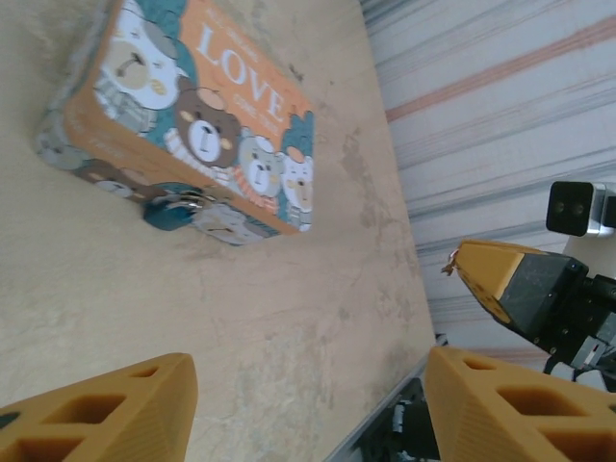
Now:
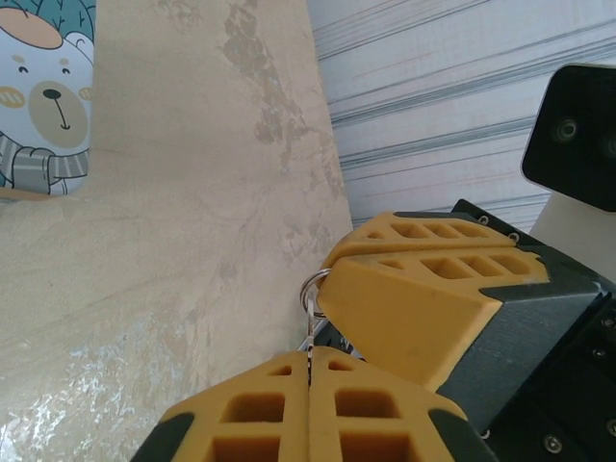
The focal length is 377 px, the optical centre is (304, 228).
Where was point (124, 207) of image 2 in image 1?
[292, 256]
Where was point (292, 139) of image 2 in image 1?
[382, 226]
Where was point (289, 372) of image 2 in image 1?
on the gripper
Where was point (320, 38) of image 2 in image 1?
[398, 153]
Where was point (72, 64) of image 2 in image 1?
[306, 170]
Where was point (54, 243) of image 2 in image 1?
[262, 271]
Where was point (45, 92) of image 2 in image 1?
[299, 182]
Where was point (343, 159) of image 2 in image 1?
[417, 247]
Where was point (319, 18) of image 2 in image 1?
[396, 140]
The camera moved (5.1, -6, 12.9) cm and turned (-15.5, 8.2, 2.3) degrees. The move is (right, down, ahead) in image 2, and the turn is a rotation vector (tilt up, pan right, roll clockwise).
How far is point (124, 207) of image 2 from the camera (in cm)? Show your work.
Same point in image 1: (292, 256)
Lens distortion: small
Without the rotation = (292, 256) rotated by (15.5, -8.2, -2.3) degrees = (235, 154)
Disparity in x = 235 − 124 = 111 px
Pixels from centre = 235 − 304 = -69 px
Depth = (focal length × move right − pixels from centre × move ahead) ÷ disparity = (377 × 5.1 − (-69) × 12.9) ÷ 111 = (1922.7 − (-890.1)) ÷ 111 = 2812.8 ÷ 111 = 25.3 cm
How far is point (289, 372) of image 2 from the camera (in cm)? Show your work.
Same point in image 1: it moves with the camera, so can't triangulate
Depth by eye ≈ 8.0 cm
